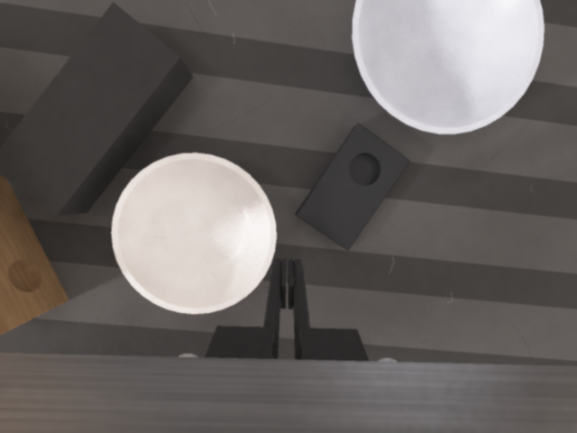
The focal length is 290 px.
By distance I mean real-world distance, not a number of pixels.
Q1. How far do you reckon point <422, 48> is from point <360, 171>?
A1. approx. 78 mm

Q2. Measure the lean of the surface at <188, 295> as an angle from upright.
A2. approx. 33 deg

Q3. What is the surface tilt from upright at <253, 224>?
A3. approx. 47 deg

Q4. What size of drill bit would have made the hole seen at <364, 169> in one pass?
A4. approx. 18 mm

